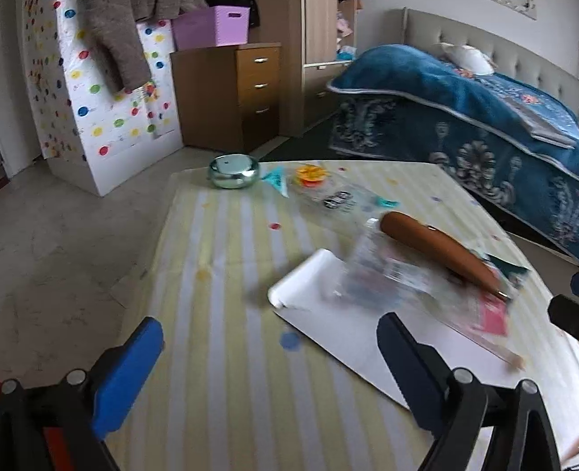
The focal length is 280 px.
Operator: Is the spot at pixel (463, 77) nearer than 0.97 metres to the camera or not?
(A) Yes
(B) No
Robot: (A)
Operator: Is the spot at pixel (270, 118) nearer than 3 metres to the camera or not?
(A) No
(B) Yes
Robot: (B)
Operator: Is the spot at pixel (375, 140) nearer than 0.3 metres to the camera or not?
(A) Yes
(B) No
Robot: (B)
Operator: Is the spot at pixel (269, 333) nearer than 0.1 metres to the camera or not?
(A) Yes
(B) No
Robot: (B)
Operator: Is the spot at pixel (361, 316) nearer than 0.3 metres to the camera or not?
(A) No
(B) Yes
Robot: (B)
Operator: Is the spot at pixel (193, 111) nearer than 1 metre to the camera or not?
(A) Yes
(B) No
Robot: (B)
